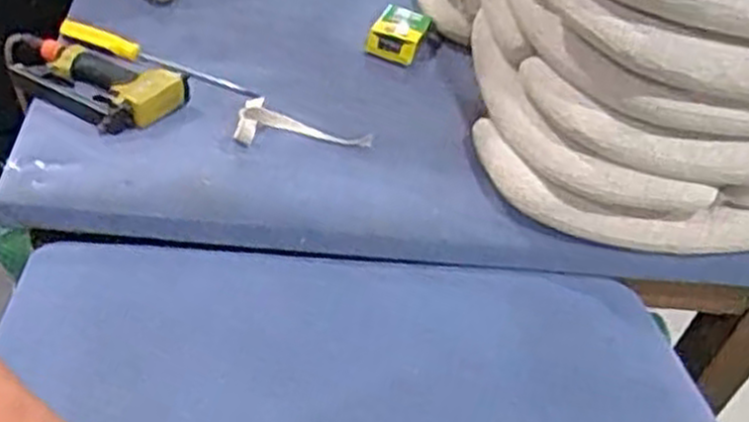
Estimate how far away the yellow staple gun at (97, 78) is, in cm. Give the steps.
Opposite edges: (6, 54), (185, 105)
Real size ≈ 24.6 cm
Size in pixels = √((185 - 6)² + (105 - 54)²) = 186 px
Focal length ≈ 790 px
Depth = focal length × real size / size in pixels = 790 × 24.6 / 186 = 104.5 cm
